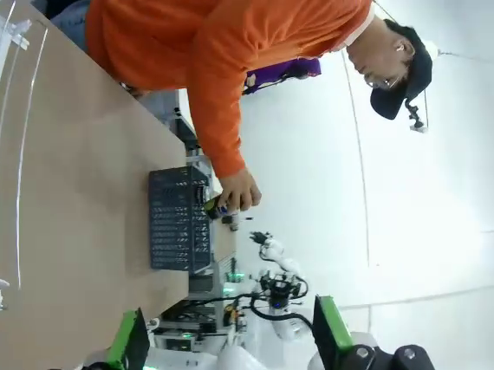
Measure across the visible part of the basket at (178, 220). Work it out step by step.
True size ≈ 27.7 cm
Edges: (178, 168), (180, 270)
Size in the image = √((180 − 178)² + (270 − 168)²) = 102 px
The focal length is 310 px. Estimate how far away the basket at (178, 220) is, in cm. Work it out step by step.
Distance from the camera = focal length × true size ÷ size in the image = 310 × 27.7 ÷ 102 = 84.2 cm
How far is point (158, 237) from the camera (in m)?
0.852
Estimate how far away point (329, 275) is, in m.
4.138
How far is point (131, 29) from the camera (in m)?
0.554
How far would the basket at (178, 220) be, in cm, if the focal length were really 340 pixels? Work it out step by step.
Distance from the camera = focal length × true size ÷ size in the image = 340 × 27.7 ÷ 102 = 92.3 cm
